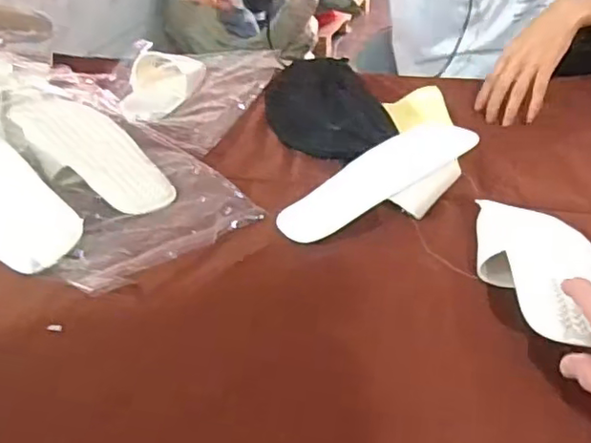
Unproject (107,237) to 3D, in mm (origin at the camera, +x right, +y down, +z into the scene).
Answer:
(-193, 16, 637)

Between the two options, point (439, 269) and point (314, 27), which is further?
point (314, 27)

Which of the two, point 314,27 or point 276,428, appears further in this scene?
point 314,27

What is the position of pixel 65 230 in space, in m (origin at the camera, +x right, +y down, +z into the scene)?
(-0.232, 0.009, 0.629)

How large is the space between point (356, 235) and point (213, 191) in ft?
0.598

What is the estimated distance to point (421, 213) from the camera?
64.2cm

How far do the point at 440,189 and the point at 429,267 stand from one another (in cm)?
10.9

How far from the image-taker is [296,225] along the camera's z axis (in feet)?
2.111

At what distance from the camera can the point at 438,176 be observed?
0.647 metres

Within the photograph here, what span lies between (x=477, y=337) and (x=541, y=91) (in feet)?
1.437

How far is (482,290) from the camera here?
1.792 ft

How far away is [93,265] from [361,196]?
281mm

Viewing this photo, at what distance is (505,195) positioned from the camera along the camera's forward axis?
686 mm

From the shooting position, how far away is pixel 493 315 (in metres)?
0.517

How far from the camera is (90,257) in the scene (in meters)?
0.617

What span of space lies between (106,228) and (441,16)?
0.799m

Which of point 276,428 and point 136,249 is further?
point 136,249

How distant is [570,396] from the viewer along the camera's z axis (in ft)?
1.467

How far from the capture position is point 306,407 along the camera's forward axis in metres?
0.459

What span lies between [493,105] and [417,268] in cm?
35.2

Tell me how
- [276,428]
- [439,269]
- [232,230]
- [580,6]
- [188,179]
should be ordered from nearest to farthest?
[276,428] → [439,269] → [232,230] → [188,179] → [580,6]

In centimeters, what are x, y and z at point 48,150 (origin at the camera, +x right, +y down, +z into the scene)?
(-29.8, -8.6, 75.2)

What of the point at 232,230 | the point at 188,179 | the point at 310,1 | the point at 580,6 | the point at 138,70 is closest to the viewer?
the point at 232,230
